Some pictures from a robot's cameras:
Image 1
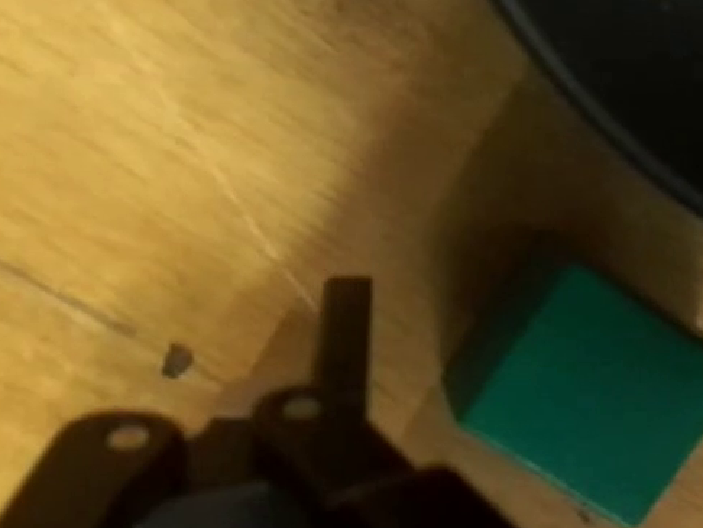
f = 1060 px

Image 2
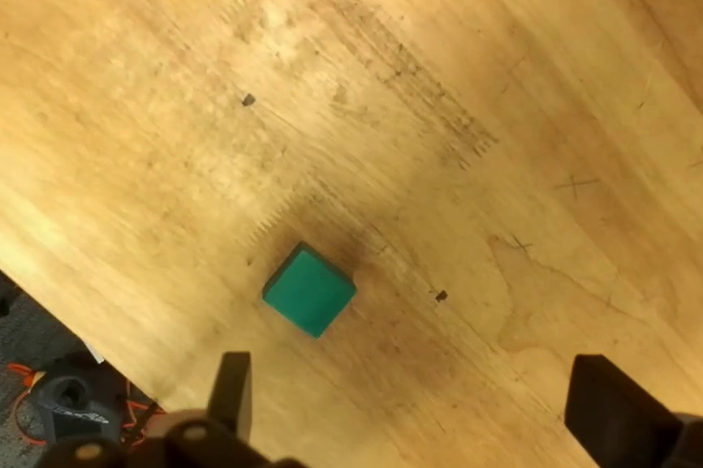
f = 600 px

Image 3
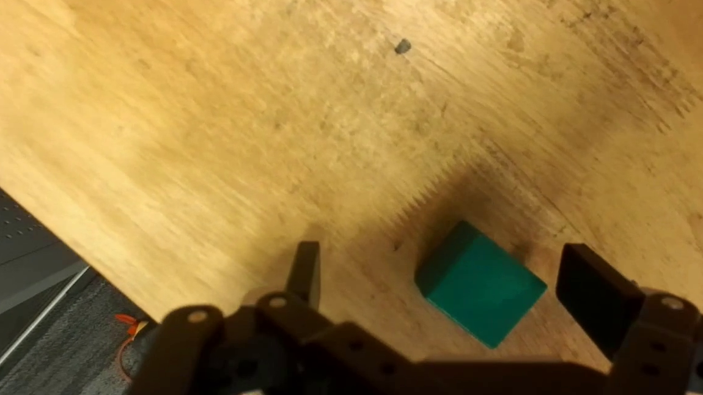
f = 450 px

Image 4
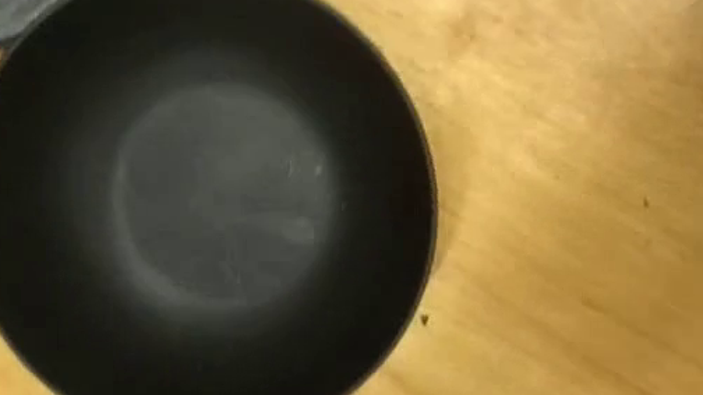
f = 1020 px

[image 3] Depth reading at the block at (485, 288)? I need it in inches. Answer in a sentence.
The distance between the lens and the block at (485, 288) is 6.3 in.
